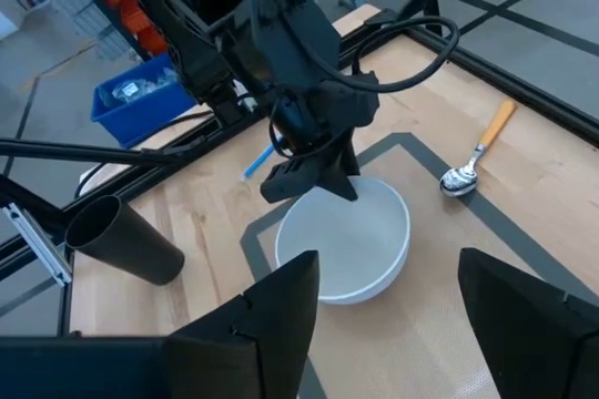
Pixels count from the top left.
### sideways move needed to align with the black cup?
Roughly 0.286 metres left for the black cup.

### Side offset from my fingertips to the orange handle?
That's 0.187 metres right.

